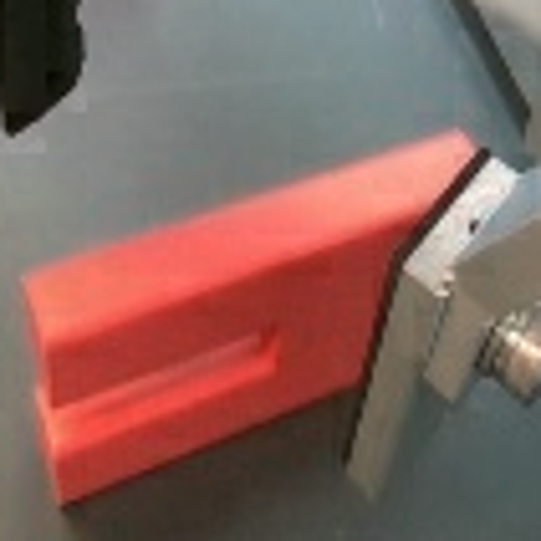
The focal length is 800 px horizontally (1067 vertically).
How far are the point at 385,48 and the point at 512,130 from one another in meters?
0.046

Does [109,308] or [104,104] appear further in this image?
[104,104]

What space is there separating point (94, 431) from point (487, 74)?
0.173 metres

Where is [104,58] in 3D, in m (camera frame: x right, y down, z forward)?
(-0.054, -0.051, 0.260)

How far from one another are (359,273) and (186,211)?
0.068 meters

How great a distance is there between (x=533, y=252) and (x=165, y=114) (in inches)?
6.43

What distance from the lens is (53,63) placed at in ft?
0.557

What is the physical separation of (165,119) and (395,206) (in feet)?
0.319

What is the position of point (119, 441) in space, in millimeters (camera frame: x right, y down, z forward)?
(-31, 27, 162)

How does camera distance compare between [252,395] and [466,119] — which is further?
[466,119]

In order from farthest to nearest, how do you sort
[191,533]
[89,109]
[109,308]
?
[89,109], [191,533], [109,308]

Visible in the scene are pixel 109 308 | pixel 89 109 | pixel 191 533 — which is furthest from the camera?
pixel 89 109

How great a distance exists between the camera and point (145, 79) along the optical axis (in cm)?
25.6

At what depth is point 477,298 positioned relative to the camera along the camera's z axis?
10.5 cm

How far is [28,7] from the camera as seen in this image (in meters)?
0.160

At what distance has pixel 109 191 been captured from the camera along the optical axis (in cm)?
22.4

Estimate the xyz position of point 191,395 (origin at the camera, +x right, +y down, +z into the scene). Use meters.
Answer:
(-0.017, 0.020, 0.167)

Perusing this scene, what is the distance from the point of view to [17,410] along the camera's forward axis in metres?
0.178

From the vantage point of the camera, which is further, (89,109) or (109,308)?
(89,109)

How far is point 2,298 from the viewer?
0.197 m

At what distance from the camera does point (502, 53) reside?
0.270 meters

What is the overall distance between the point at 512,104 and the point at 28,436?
6.77 inches

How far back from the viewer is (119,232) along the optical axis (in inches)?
8.49
